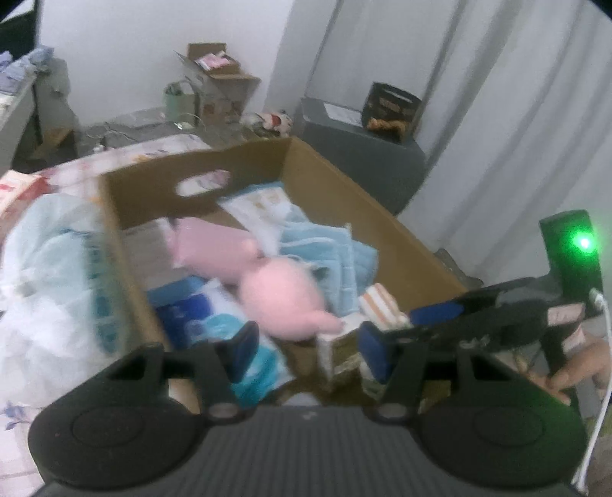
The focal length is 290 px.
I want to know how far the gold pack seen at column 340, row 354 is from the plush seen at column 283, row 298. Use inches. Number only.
3.2
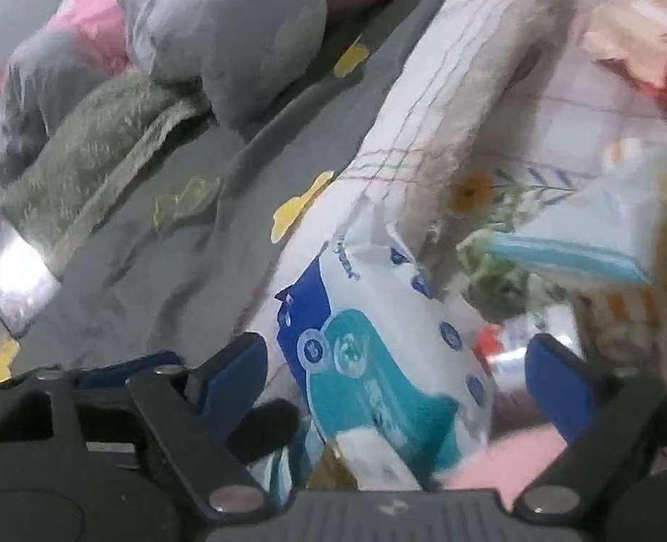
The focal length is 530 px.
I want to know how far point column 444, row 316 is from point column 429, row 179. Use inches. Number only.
4.8
